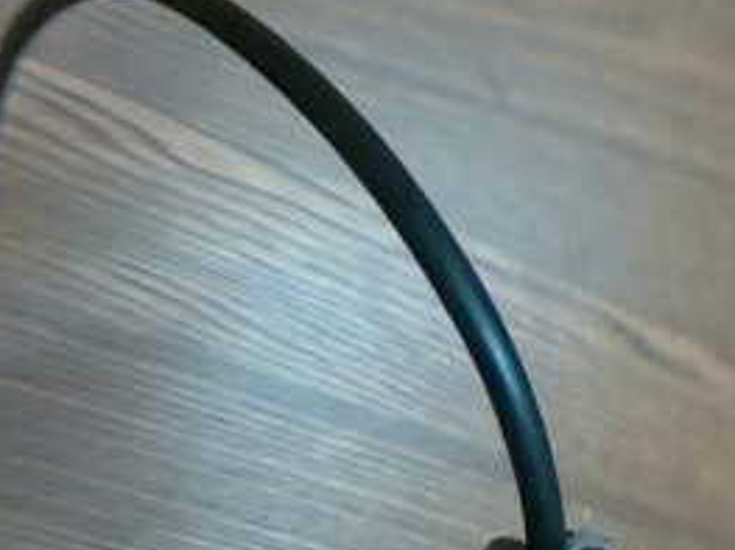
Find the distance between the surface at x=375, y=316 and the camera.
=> 34.2cm
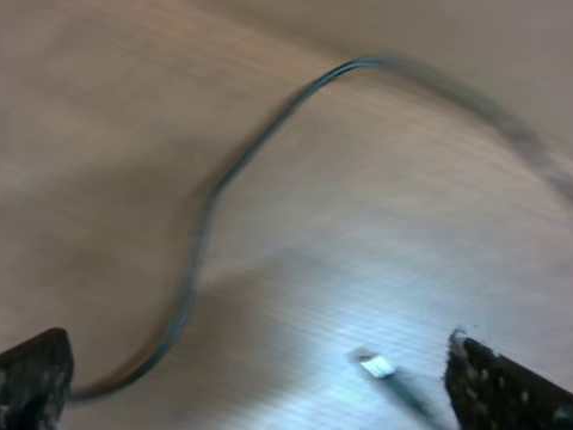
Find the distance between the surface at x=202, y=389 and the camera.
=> 20.8cm
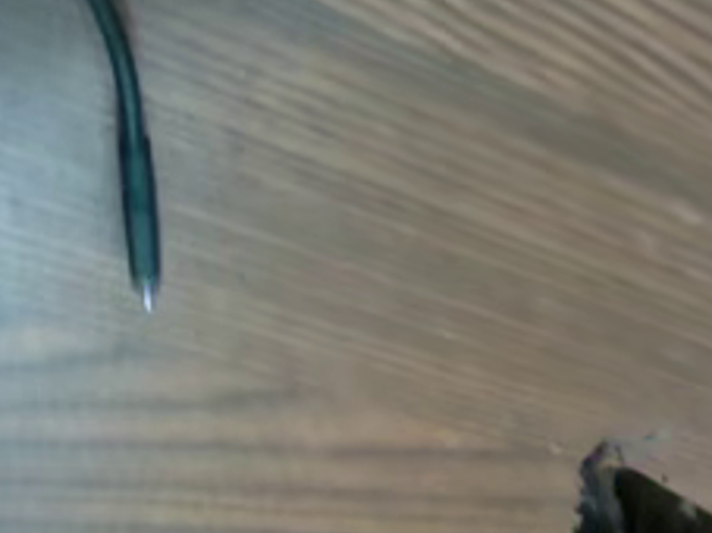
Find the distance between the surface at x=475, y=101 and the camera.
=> 21.6cm
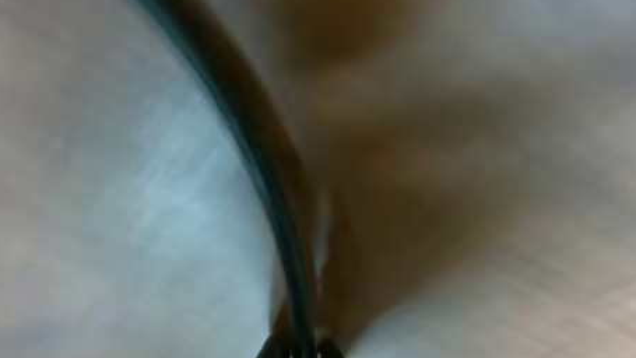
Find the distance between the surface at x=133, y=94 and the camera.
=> 6.8cm
